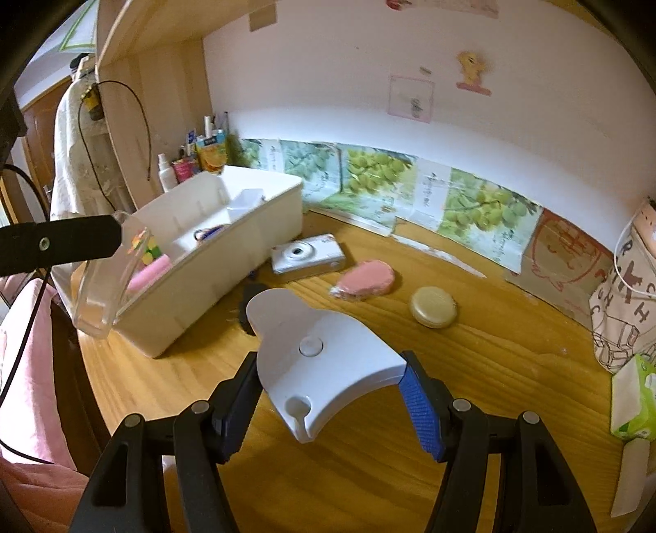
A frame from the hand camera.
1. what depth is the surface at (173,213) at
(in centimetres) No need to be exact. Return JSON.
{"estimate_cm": 39}
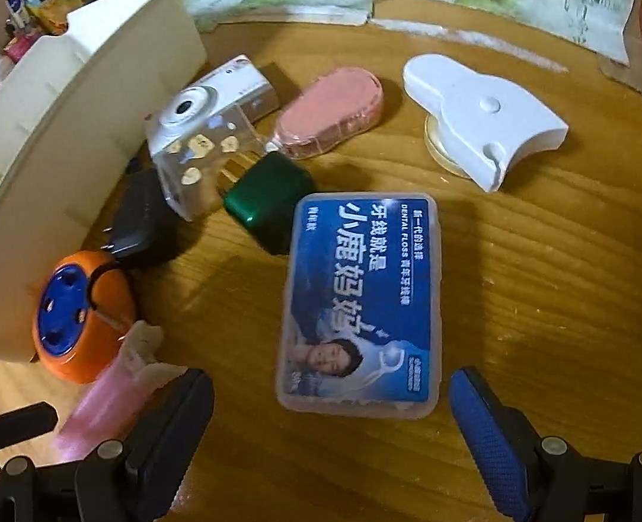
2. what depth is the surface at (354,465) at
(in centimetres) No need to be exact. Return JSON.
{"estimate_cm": 14}
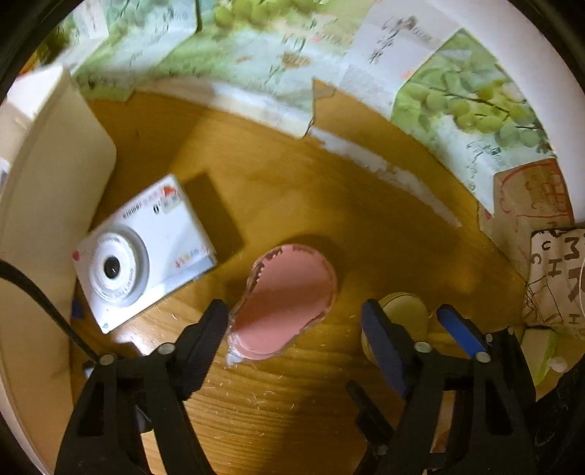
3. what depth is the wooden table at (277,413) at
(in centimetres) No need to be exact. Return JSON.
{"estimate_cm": 12}
